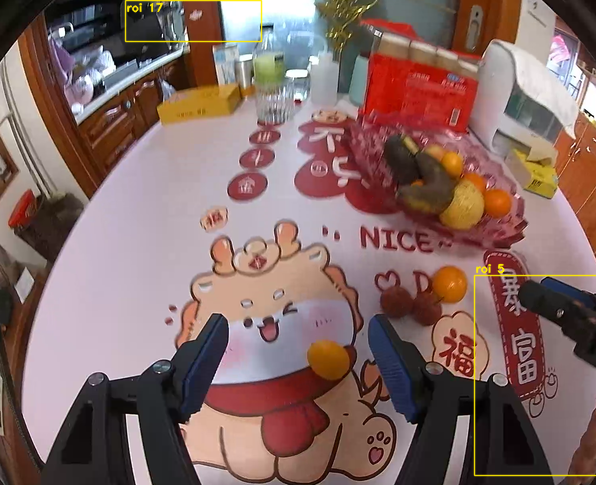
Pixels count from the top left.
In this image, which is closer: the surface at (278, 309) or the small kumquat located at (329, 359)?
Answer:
the small kumquat located at (329, 359)
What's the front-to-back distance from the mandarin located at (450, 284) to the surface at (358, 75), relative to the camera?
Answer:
approximately 239 millimetres
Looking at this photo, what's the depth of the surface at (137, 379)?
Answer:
approximately 64 millimetres
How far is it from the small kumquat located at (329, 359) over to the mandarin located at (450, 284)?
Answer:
approximately 140 millimetres
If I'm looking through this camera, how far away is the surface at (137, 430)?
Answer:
approximately 143 millimetres
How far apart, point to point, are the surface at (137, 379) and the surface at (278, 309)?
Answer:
approximately 167 millimetres
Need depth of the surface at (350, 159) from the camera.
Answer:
approximately 368 millimetres
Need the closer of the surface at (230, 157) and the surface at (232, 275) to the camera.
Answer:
the surface at (232, 275)
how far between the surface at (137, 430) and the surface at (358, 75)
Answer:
approximately 693 millimetres
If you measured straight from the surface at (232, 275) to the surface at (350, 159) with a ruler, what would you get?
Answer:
approximately 256 millimetres
